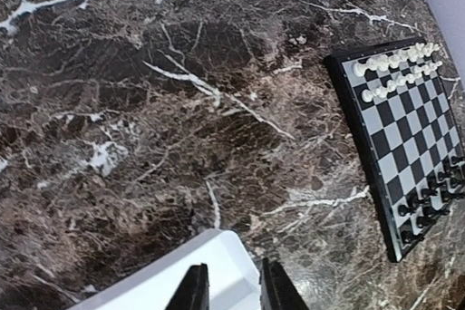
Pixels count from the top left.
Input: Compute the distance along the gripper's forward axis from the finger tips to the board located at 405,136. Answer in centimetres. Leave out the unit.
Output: 27.5
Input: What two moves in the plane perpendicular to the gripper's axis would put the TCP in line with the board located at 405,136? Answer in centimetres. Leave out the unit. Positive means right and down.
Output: (+24.2, +10.2)
